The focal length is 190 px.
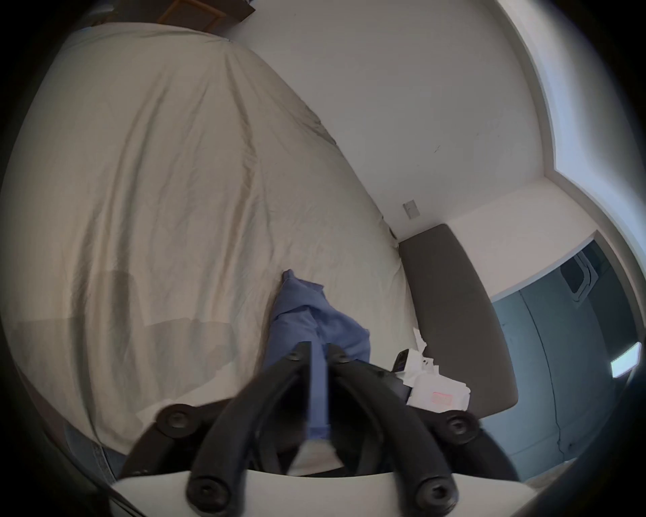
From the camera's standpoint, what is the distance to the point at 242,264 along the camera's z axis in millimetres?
220

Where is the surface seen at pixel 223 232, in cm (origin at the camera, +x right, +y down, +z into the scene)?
(-12.0, -3.3, 20.9)

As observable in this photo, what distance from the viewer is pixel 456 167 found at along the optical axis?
115.1cm

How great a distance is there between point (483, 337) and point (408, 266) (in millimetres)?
808

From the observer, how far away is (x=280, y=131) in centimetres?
47.2

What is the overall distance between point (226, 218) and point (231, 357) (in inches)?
6.44

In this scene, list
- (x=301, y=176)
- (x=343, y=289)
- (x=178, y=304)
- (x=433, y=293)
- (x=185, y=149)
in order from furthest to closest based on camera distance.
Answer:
1. (x=433, y=293)
2. (x=301, y=176)
3. (x=343, y=289)
4. (x=185, y=149)
5. (x=178, y=304)

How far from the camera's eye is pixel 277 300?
23.3cm

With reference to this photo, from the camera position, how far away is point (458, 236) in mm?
1346

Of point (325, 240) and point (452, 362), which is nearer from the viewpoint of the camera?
point (325, 240)

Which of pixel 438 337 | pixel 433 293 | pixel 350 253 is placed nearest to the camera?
pixel 350 253

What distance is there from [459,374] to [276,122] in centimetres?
136.6

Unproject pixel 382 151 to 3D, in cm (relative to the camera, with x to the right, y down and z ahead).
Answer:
(42.2, -76.6, 118.4)

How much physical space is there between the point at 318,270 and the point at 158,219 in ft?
0.90

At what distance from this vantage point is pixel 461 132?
0.96 meters

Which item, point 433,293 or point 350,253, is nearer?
point 350,253

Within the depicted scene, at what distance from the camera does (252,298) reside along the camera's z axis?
0.707 ft

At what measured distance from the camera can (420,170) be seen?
123.2cm

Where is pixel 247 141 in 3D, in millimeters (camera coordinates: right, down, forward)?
(-152, -237, 316)

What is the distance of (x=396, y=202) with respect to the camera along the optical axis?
4.745ft

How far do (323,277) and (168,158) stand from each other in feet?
1.04

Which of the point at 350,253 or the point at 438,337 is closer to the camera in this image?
the point at 350,253

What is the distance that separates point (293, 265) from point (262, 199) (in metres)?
0.12
